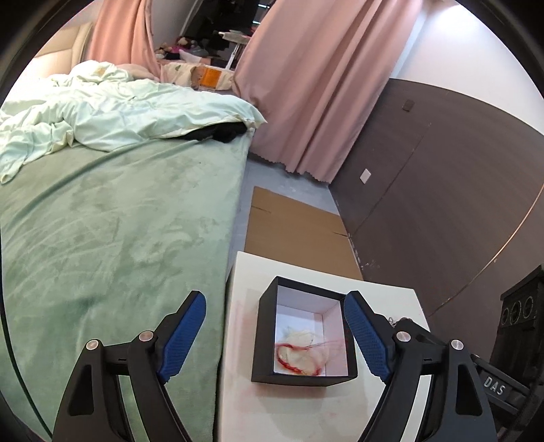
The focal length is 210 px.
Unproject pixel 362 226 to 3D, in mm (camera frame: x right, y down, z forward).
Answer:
(548, -58, 1217)

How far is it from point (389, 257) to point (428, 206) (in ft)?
1.066

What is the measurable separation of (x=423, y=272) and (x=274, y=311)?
817 millimetres

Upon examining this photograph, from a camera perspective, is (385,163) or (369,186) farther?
(369,186)

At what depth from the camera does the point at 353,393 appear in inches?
8.16

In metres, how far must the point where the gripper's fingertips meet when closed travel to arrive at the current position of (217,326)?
0.139

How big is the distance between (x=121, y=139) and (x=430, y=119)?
134.0 centimetres

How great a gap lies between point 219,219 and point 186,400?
287 mm

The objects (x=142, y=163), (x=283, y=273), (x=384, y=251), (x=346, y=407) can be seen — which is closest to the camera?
(x=346, y=407)

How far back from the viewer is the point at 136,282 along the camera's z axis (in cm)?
21.2

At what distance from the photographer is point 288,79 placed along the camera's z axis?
3.726 feet

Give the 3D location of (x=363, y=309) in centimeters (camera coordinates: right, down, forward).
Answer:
(4.3, 3.5, 9.0)

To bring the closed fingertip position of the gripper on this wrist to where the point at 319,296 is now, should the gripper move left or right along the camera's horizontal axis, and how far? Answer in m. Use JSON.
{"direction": "right", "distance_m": 0.059}

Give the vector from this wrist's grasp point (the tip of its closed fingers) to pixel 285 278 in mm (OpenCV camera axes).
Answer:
(13, 14, 107)

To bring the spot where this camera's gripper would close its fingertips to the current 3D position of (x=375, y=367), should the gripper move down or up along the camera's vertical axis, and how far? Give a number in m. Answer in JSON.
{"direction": "down", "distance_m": 0.020}

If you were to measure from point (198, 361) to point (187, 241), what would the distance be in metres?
0.173

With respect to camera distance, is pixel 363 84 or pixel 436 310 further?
pixel 363 84

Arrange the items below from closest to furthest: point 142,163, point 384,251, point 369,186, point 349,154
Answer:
point 142,163 < point 384,251 < point 369,186 < point 349,154

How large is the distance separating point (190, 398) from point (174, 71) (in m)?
1.817

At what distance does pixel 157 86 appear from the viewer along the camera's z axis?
2.315ft

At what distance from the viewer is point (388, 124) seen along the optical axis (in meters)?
1.117

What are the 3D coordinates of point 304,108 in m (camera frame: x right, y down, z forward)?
(0.221, -0.908, 1.285)

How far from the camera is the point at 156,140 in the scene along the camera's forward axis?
0.459 meters

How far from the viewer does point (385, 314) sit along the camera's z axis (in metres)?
0.335

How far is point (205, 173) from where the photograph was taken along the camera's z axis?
1.459 ft

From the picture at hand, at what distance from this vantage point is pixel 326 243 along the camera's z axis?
46.62 inches

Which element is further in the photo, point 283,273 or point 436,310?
point 436,310
